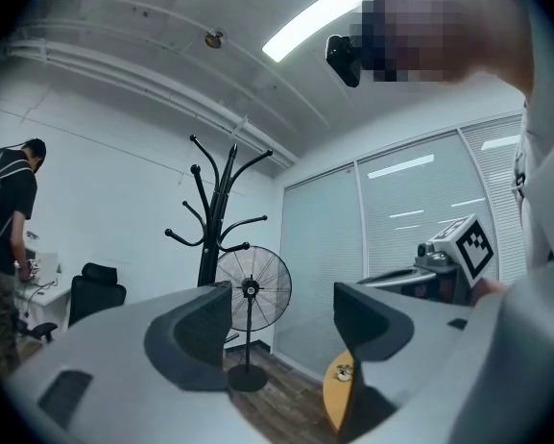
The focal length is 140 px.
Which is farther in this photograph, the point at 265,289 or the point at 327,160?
the point at 327,160

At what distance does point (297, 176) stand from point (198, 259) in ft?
5.47

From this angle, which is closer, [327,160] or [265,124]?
[327,160]

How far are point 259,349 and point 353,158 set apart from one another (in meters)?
2.71

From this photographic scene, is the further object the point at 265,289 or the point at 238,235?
the point at 238,235

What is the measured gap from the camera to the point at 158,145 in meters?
1.27

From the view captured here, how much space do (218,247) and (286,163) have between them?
6.486 ft

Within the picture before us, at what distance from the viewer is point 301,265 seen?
63.90 inches

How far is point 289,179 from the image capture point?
210.7cm

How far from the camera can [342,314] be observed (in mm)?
72

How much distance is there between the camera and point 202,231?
61.47 inches

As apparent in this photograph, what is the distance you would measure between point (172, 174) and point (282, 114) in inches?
70.95

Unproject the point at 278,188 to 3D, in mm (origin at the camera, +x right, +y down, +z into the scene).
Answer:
(29, -526, 2241)

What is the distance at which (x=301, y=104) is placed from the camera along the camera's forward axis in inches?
73.60

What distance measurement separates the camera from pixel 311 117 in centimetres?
203.8

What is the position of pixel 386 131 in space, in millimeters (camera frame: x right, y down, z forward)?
(1142, -952, 1119)

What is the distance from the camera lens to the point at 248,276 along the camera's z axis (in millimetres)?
1239
